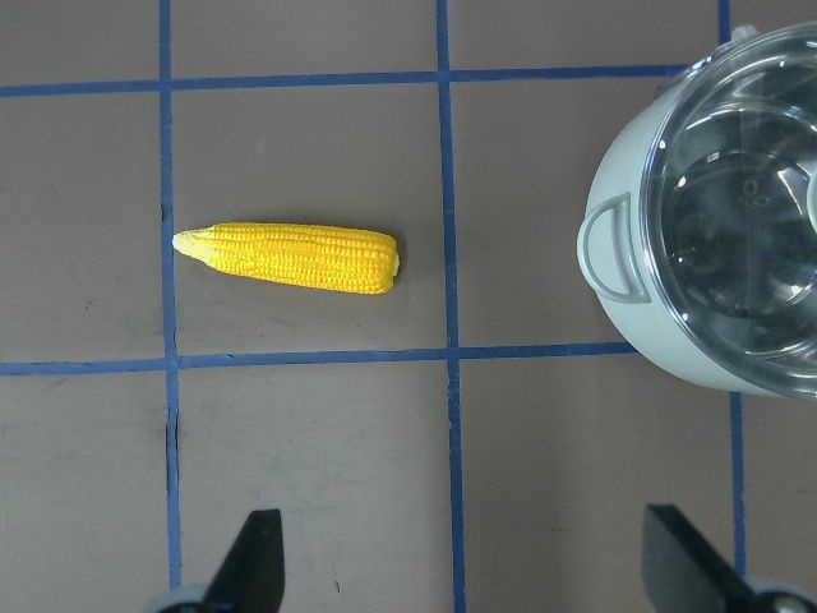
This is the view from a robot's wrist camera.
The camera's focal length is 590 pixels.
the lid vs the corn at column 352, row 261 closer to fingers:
corn
